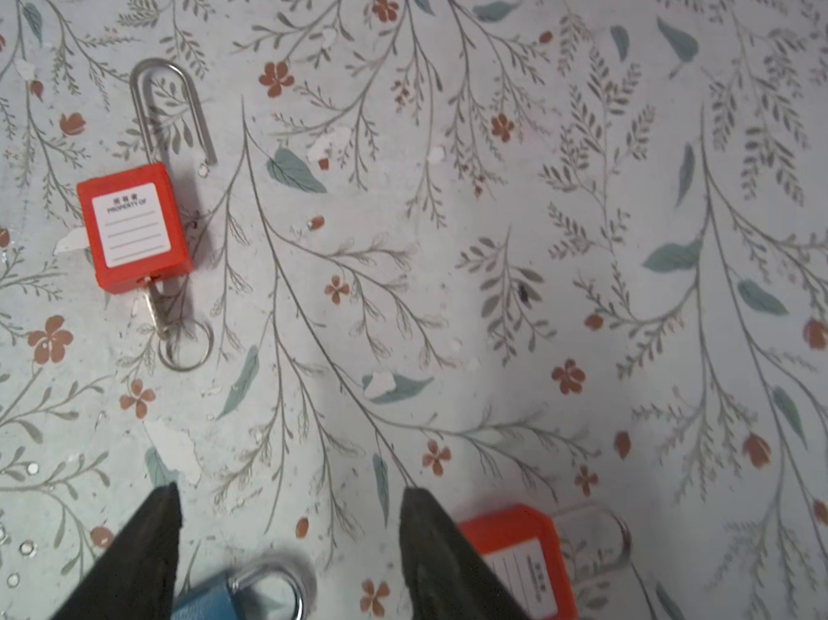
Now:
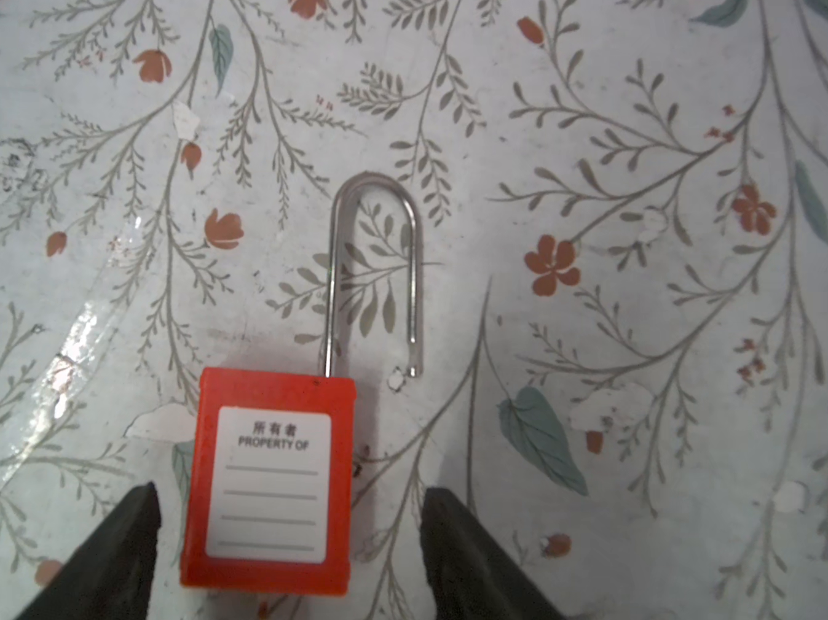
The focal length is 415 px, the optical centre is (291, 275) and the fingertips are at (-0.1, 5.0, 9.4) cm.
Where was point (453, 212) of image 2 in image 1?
[209, 68]
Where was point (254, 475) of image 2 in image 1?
[121, 224]
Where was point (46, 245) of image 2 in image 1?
out of view
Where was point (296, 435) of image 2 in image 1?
[138, 198]
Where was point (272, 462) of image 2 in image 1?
[129, 215]
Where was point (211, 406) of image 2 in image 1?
[87, 199]
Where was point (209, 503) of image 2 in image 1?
[101, 243]
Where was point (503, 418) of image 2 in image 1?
[269, 170]
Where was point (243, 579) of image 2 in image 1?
[133, 272]
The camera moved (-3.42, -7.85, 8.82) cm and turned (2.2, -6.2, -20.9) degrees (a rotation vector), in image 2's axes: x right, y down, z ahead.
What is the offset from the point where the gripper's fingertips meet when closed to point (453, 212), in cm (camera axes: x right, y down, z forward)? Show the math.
Same point in image 1: (209, 68)
Lens distortion: small, but non-square pixels can throw off triangulation
Depth by eye ≈ 13.3 cm
Right of the camera = (x - centre x) * depth / focal length = (453 - 291) * 13.3 / 415 = 5.2 cm
Down from the camera = (y - centre y) * depth / focal length = (212 - 275) * 13.3 / 415 = -2.0 cm
Offset = (right, down, depth) - fingertips = (5.2, -2.0, 13.3) - (-0.1, 5.0, 9.4) = (5.3, -7.0, 3.9) cm
Between the fingers? no
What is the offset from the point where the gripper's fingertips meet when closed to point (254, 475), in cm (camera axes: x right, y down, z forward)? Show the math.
Same point in image 1: (121, 224)
Lens distortion: small
Corrected for the turn = (121, 224) rotated by (-2.2, 6.2, 20.9) degrees = (196, 194)
Shift in y = 194 - 475 = -281 px
Pixels from centre = 194 - 275 = -81 px
Depth = (focal length * move down - pixels from centre * move ahead) / shift = (415 * (-7.85) - (-81) * 8.82) / (-281) = (-3257.75 - (-714.42)) / (-281) = -2543.33 / (-281) = 9.1 cm
Right of the camera ≈ -0.8 cm
Down from the camera ≈ 4.1 cm
Offset = (right, down, depth) - fingertips = (-0.8, 4.1, 9.1) - (-0.1, 5.0, 9.4) = (-0.7, -0.9, -0.3) cm
Between the fingers? maybe
